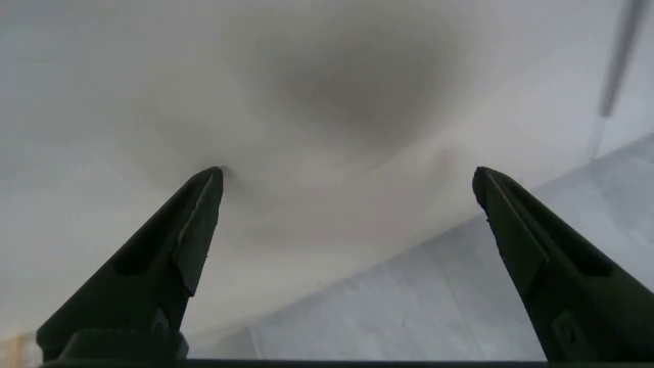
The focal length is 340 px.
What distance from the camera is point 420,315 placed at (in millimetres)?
636

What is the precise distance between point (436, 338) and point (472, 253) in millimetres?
180

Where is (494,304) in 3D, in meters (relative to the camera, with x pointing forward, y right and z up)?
(0.566, 0.289, -0.207)

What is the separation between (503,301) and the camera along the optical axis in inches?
21.95

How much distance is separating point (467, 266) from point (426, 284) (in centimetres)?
8.5

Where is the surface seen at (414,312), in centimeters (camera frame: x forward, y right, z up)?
(64.2, 17.3, -25.0)

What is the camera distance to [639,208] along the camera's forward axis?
1.519 ft

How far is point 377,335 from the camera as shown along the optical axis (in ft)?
2.252

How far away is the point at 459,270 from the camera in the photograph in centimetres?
59.5

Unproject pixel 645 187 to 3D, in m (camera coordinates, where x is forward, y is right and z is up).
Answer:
(0.459, 0.446, -0.006)

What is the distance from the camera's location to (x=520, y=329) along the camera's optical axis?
1.775 ft

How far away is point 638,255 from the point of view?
0.463 m

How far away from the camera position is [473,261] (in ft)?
1.912

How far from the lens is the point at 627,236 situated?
0.469 metres
